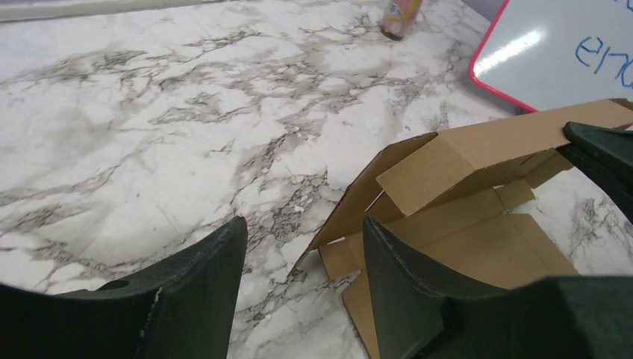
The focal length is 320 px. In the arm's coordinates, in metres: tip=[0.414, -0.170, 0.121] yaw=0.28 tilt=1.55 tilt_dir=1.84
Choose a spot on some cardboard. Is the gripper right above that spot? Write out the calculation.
Cardboard: pixel (440, 185)
Where the gripper would land: (270, 300)
Gap right in the image: about 0.061 m
Gap up in the image: about 0.016 m
Image right, in the arm's axes = (cos(yaw), sin(yaw)) = (cos(0.28), sin(0.28)) = (0.961, 0.276)
Image up, in the arm's axes = (-sin(yaw), cos(yaw)) = (-0.276, 0.961)
Move = gap right * image right + gap up * image up = 0.061 * (0.961, 0.276) + 0.016 * (-0.276, 0.961) = (0.054, 0.032) m
Target = tip + move = (0.414, -0.170) + (0.054, 0.032) = (0.468, -0.138) m
Distance to move = sqrt(0.054^2 + 0.032^2) = 0.063 m
Lined up (within 0.02 m)? 0.063 >= 0.02, so no
